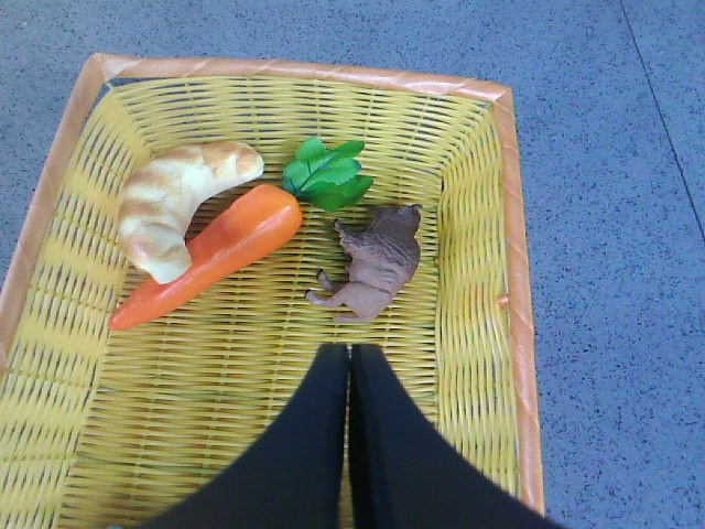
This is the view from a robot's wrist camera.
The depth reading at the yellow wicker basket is 33.2 cm.
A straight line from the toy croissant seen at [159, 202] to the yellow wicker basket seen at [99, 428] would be 14.2 cm long.
